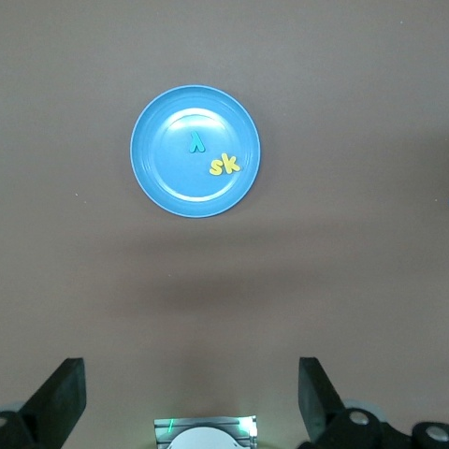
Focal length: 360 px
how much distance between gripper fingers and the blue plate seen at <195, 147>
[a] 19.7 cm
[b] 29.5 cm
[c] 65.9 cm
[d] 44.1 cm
[d] 44.1 cm
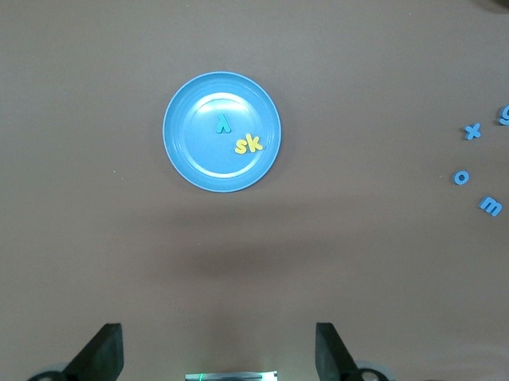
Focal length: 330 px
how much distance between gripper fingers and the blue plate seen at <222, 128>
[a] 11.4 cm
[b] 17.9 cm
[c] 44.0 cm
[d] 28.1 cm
[c] 44.0 cm
